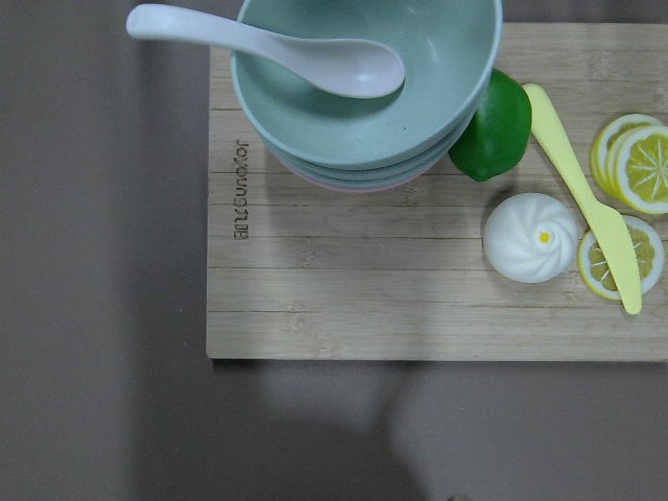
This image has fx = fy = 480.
### Let me know the depth of pixel (517,22). [centimeters]
35

### Let me know the depth of pixel (471,227). [centimeters]
34

### Let me know the depth of pixel (113,175). [centimeters]
35

### Let me know the depth of pixel (635,447). [centimeters]
34

### Let me know the depth of pixel (561,333). [centimeters]
34

### Let me know the depth of pixel (616,384). [centimeters]
34

### Distance of pixel (351,447) from the lens, in centimeters?
35

### How far is pixel (351,447) from pixel (616,384), in centimeters?
20

